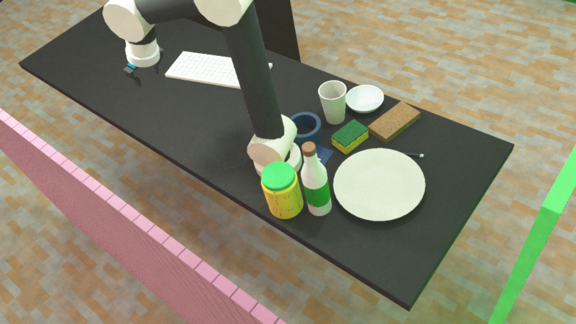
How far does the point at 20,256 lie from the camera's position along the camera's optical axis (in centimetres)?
225.4

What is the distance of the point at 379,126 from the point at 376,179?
17.0 cm

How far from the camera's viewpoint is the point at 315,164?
103.9 cm

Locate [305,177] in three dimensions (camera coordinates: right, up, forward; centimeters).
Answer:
(3.9, -3.6, 106.6)

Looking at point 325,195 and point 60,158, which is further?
point 325,195

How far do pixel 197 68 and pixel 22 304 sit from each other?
1382 mm

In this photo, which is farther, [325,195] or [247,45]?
[325,195]

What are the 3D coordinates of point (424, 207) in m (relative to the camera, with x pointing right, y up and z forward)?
(0.332, -0.112, 1.135)

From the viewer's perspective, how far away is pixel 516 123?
2.280 m

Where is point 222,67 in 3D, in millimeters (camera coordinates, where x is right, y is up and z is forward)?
(-222, 323, 1588)

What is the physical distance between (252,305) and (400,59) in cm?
228.7

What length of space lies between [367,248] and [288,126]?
0.366 m

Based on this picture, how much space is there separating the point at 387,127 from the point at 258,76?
17.49 inches

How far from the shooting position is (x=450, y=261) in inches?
74.41

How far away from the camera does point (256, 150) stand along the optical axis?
1.188 metres

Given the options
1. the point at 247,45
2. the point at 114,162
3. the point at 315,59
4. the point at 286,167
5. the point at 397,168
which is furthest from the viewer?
the point at 315,59

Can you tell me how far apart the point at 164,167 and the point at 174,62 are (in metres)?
0.940

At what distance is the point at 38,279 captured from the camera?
2.155 m

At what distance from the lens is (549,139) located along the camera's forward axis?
2191 mm

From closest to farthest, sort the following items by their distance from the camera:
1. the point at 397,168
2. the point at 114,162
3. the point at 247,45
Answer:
the point at 247,45, the point at 397,168, the point at 114,162

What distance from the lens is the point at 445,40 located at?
2756 mm

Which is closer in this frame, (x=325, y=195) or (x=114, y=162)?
(x=325, y=195)

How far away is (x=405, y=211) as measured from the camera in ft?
3.642
